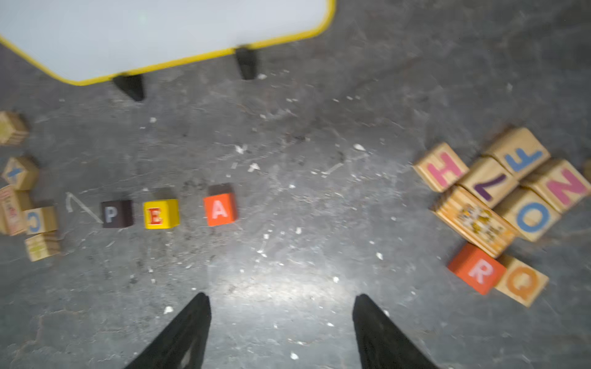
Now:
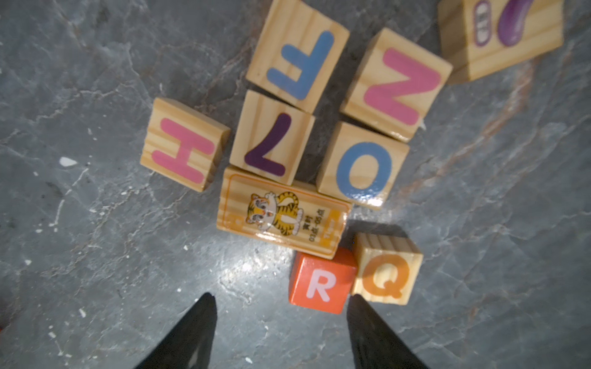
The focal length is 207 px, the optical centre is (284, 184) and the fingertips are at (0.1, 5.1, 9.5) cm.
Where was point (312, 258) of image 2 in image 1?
[482, 252]
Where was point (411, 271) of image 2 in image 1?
[538, 285]
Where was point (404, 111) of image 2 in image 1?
[563, 197]
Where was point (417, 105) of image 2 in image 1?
[570, 197]
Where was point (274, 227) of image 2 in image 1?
[470, 225]
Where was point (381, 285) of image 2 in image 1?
[517, 287]
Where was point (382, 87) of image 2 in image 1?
[556, 183]
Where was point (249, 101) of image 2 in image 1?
[490, 162]
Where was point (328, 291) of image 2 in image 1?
[484, 277]
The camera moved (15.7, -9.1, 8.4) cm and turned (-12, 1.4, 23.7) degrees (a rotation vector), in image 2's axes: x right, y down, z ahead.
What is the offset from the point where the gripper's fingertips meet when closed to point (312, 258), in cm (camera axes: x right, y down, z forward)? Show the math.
Same point in image 1: (482, 252)
Lens distortion: small
With the camera's turn undone = (482, 252) rotated by (12, -1.4, -23.7) degrees = (473, 126)
Disparity in x = 473 - 312 = 161 px
Pixels from centre = 473 - 284 = 189 px
Depth = (focal length * move right - pixels from centre * move ahead) / disparity = (207 * 15.7 - 189 * 8.4) / 161 = (3249.9 - 1587.6) / 161 = 1662.3 / 161 = 10.3 cm
Right of the camera: about 1.4 cm
Down from the camera: about 3.4 cm
From the fingertips = (right, down, depth) - fingertips = (1.4, 3.4, 10.3) - (0.1, 5.1, 9.5) = (1.3, -1.7, 0.8) cm
Would closing now pinch that exact spot? maybe
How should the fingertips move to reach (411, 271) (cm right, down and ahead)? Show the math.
Same point in image 1: (538, 285)
Lens distortion: small
With the camera's turn undone = (538, 285) rotated by (12, -1.4, -23.7) degrees = (529, 134)
Disparity in y = 134 - 271 = -137 px
Pixels from centre = 134 - 184 = -50 px
Depth = (focal length * move down - pixels from centre * move ahead) / disparity = (207 * (-9.1) - (-50) * 8.4) / (-137) = (-1883.7 - (-420)) / (-137) = -1463.7 / (-137) = 10.7 cm
Right of the camera: about 6.6 cm
Down from the camera: about 4.2 cm
From the fingertips = (right, down, depth) - fingertips = (6.6, 4.2, 10.7) - (0.1, 5.1, 9.5) = (6.5, -0.9, 1.2) cm
Would closing now pinch that exact spot? no
